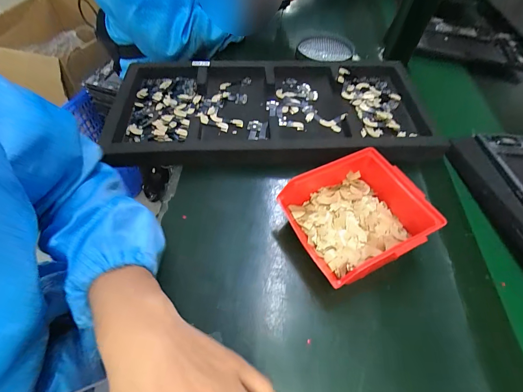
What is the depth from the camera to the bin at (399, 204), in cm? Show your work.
Edges: (301, 244), (410, 180)
Real size across the line of sight: about 14.2 cm
Apparent size = sqrt((410 - 301)^2 + (244 - 180)^2) = 126 px
Focal length: about 290 px
Distance = focal length * real size / apparent size = 290 * 14.2 / 126 = 32.7 cm
